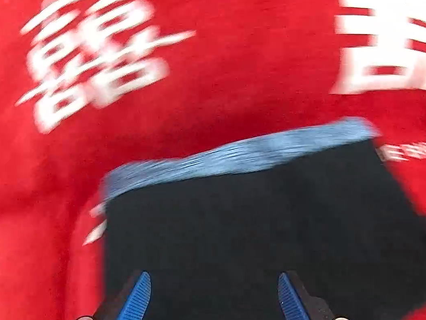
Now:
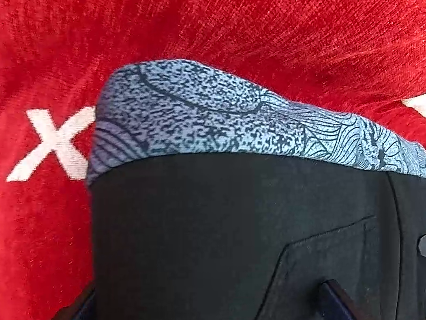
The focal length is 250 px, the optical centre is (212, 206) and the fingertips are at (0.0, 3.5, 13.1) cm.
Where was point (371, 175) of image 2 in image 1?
[263, 174]
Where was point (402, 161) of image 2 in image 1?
[304, 144]
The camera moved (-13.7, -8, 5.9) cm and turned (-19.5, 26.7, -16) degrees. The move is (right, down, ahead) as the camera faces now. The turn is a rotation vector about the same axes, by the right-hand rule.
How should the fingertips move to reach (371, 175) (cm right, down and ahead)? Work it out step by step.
Same point in image 1: (263, 174)
Lens distortion: too large to triangulate
Depth by eye ≈ 13.2 cm
Right of the camera ≈ 9.8 cm
Down from the camera ≈ -1.9 cm
Offset = (right, down, depth) - fingertips = (9.8, -1.9, 13.2) - (0.0, 3.5, 13.1) = (9.8, -5.4, 0.1) cm
Is that point where the fingertips would close? no
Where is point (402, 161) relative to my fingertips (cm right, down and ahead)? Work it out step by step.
Same point in image 1: (304, 144)
Lens distortion: too large to triangulate
Depth by eye ≈ 14.8 cm
Right of the camera ≈ 14.5 cm
Down from the camera ≈ -3.5 cm
Offset = (right, down, depth) - fingertips = (14.5, -3.5, 14.8) - (0.0, 3.5, 13.1) = (14.5, -7.0, 1.7) cm
Is that point where the fingertips would close? no
